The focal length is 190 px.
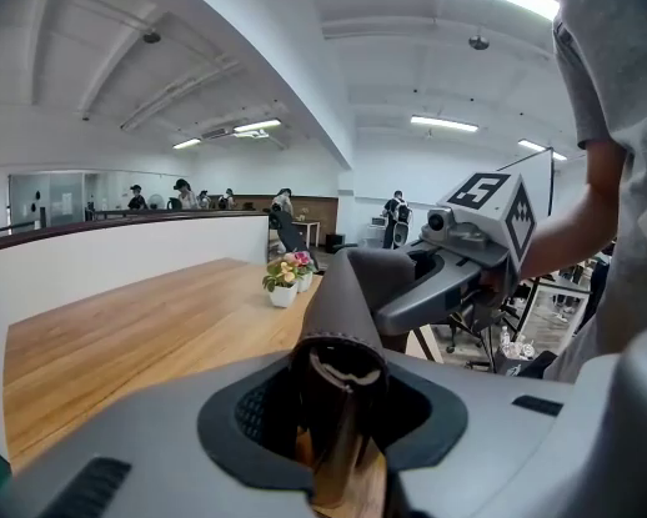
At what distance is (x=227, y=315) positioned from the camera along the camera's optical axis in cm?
47.3

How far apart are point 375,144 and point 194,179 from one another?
5.753 meters

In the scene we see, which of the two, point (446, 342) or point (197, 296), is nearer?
point (197, 296)

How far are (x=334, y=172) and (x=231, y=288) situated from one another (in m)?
4.602

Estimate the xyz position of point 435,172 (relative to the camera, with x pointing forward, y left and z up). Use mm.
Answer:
(3761, -2614, 2010)

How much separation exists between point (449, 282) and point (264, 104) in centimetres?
476.7

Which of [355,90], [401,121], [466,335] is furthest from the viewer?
[401,121]

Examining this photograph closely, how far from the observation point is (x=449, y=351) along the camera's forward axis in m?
1.398

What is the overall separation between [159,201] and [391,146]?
6.696 m

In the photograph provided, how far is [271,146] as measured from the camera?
4.672m

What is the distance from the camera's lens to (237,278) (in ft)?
2.428

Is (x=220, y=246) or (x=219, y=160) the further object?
(x=219, y=160)

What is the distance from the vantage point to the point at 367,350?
0.227 ft

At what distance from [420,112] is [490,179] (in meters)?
4.388

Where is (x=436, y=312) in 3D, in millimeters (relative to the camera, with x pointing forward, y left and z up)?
(138, -93, -45)

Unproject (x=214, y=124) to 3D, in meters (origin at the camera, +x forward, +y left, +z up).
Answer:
(3.992, 2.973, 3.614)

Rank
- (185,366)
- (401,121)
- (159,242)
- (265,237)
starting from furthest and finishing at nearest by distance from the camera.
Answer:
(401,121)
(265,237)
(159,242)
(185,366)

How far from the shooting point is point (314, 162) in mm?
4584

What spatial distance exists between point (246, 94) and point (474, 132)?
16.121ft

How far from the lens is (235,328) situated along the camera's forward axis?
1.385 ft

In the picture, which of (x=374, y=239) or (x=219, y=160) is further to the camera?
(x=219, y=160)

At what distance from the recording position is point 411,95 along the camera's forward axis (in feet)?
8.425

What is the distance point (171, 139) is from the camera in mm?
4269
